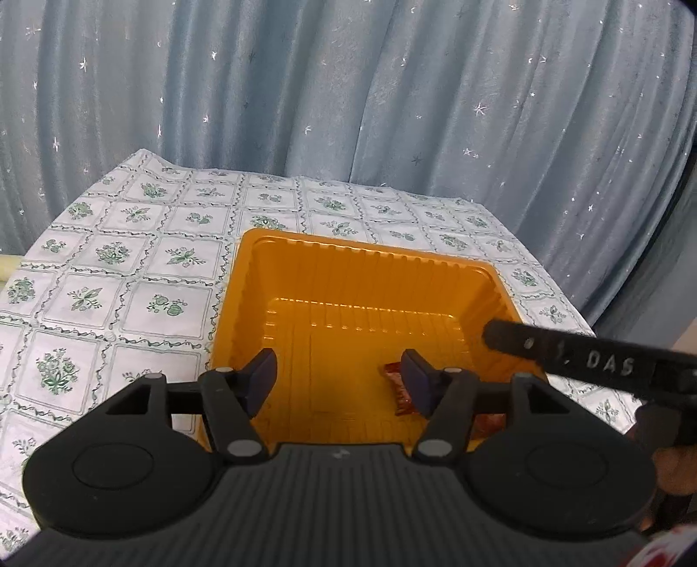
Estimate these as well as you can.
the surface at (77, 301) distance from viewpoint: 26 centimeters
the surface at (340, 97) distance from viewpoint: 53 centimeters
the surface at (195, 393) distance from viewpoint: 9 centimeters
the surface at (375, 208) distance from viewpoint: 56 centimeters
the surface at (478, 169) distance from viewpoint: 67 centimeters
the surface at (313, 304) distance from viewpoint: 34 centimeters
